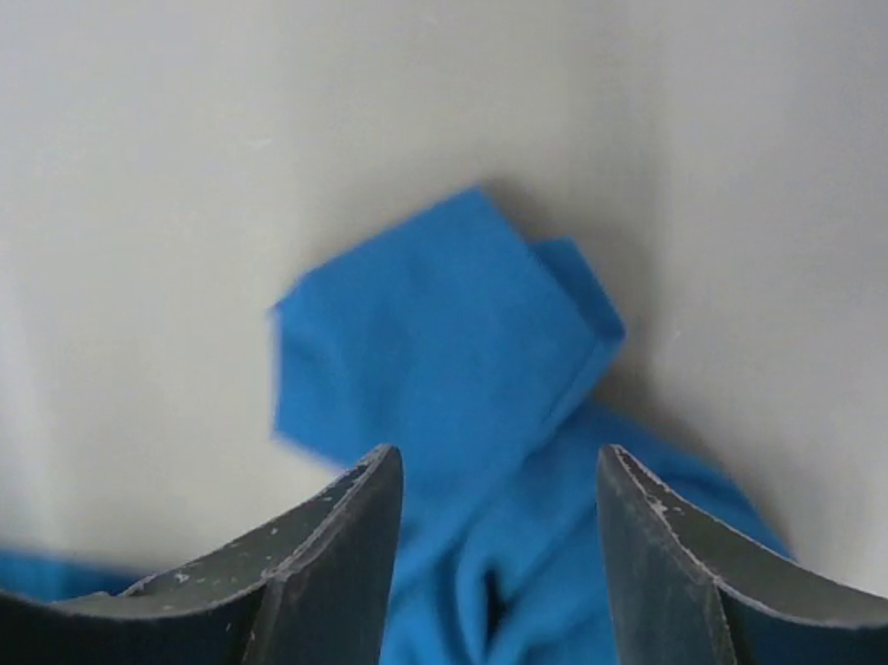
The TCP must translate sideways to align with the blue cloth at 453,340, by 1.6 centimetres left.
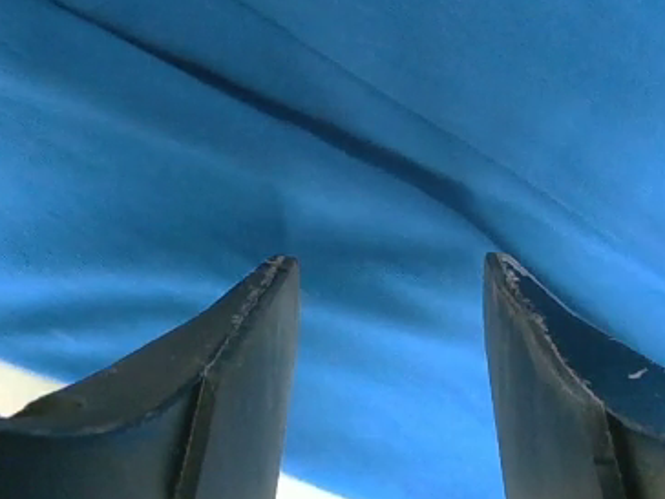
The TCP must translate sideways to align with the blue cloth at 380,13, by 0.2 centimetres left.
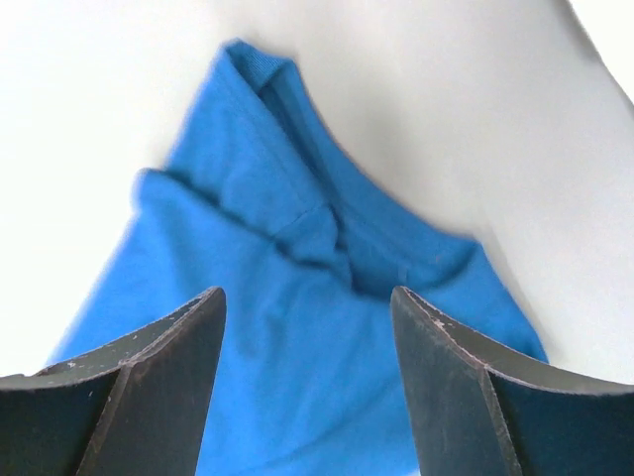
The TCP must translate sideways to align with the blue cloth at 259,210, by 2.8 centimetres left.
